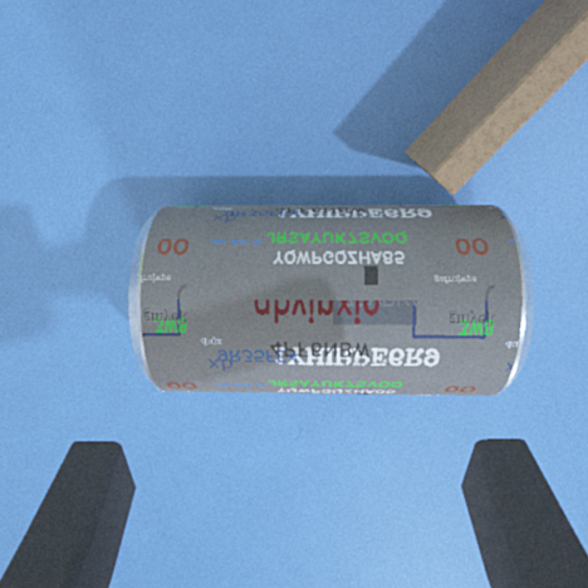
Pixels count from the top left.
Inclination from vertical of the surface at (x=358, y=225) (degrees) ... 22 degrees
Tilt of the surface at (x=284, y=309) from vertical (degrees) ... 72 degrees
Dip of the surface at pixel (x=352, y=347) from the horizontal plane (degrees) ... 2 degrees
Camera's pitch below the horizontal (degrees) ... 67 degrees
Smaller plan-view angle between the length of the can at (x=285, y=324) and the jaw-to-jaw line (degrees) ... 0 degrees
